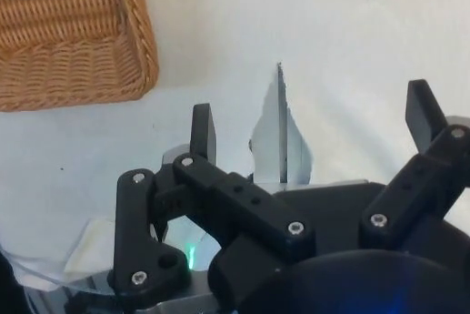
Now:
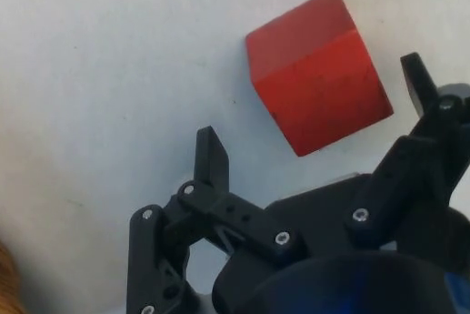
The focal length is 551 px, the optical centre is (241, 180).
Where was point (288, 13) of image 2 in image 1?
out of view
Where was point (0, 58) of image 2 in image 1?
out of view
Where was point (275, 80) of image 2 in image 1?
out of view
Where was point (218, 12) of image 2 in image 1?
out of view
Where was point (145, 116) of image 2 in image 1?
out of view
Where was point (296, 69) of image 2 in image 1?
out of view
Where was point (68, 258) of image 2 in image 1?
[172, 32]
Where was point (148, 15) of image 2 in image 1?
out of view
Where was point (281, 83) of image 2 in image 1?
out of view
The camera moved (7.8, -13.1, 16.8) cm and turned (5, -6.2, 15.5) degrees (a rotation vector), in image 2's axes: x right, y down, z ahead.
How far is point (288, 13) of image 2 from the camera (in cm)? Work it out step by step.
Match in image 1: out of view, so can't triangulate
Depth ≈ 26.9 cm
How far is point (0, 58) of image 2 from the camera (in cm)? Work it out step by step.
Match in image 1: out of view, so can't triangulate
Depth ≈ 27.8 cm
